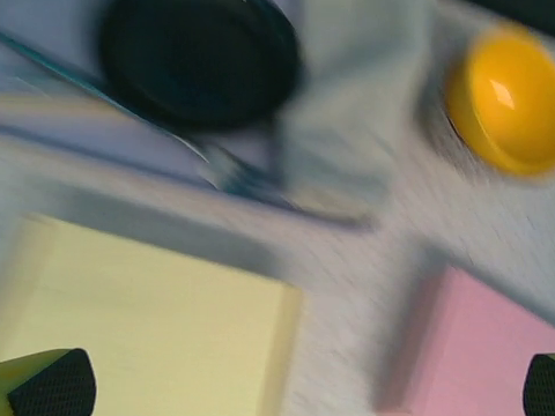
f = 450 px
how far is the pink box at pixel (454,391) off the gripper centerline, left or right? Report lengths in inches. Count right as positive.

+3.6

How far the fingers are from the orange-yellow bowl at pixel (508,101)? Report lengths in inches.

13.2

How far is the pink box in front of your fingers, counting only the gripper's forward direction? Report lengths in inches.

5.1

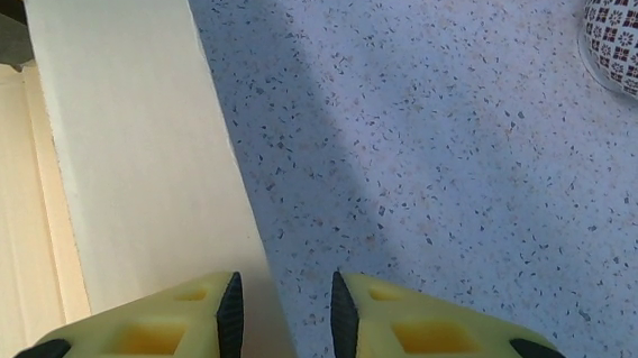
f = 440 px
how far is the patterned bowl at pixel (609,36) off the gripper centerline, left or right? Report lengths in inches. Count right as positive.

+6.7

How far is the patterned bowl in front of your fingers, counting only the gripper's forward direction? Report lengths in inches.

6.3

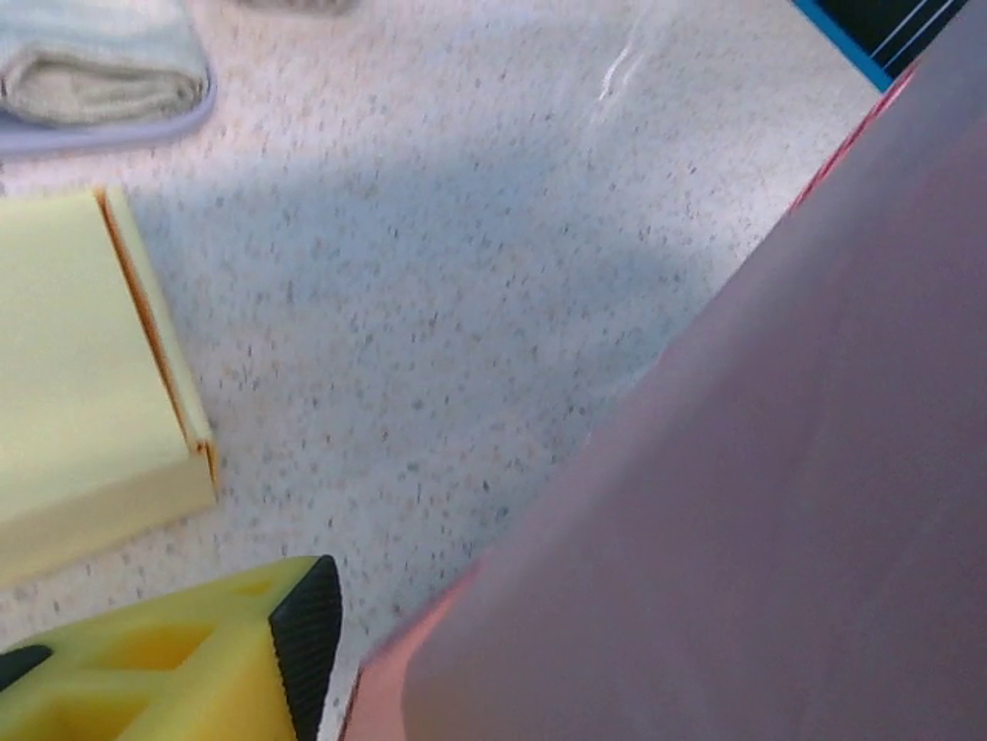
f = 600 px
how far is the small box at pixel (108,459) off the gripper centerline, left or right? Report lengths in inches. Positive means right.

-4.1

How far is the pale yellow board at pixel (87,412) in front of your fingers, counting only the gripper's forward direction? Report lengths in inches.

2.7

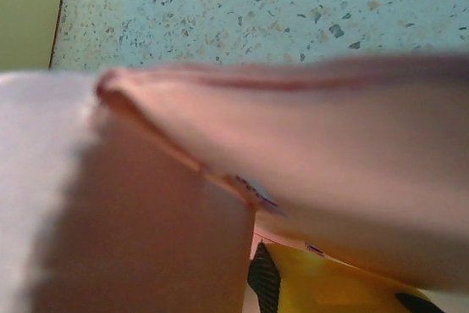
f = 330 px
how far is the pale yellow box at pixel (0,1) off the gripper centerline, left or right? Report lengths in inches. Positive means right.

-4.2

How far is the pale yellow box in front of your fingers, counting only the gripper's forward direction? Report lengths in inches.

4.2

